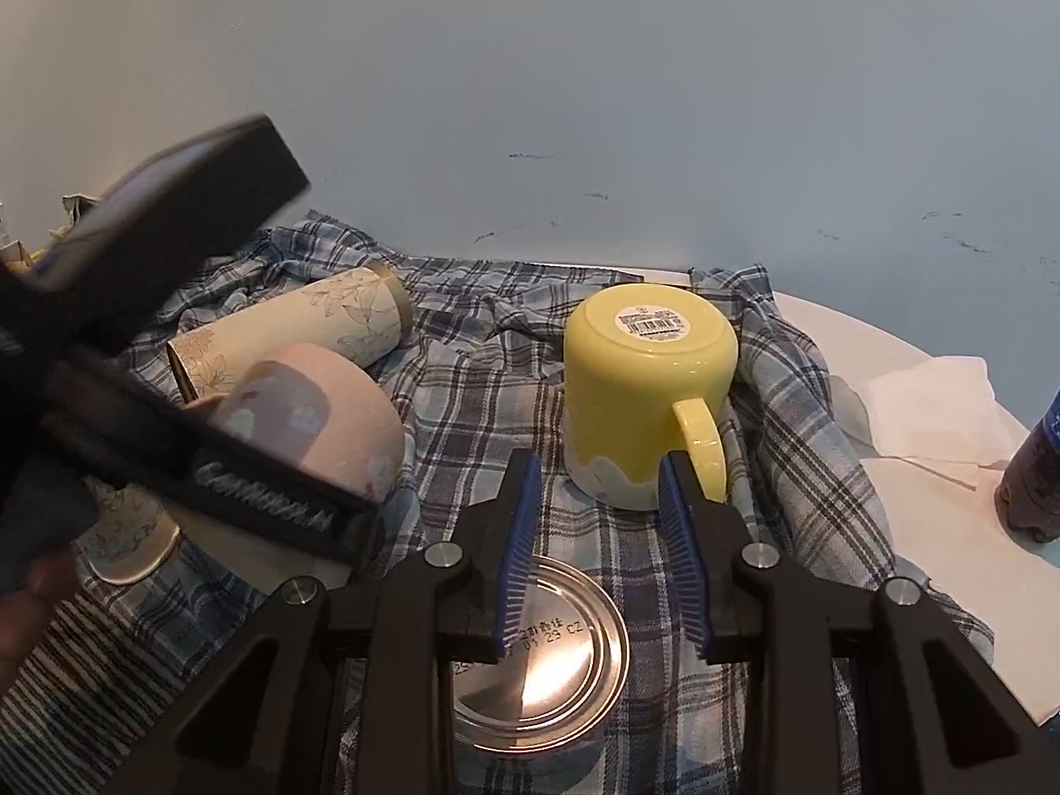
The physical length of the yellow mug comes to roughly 11.4cm.
Edge to edge, the yellow mug spans 7.4cm.
From the yellow mug seen at (649, 354) to the plaid cloth seen at (473, 382) it is 14.6cm.
Between the plaid cloth and the tin can seen at (548, 697), the one that comes first in depth is the tin can.
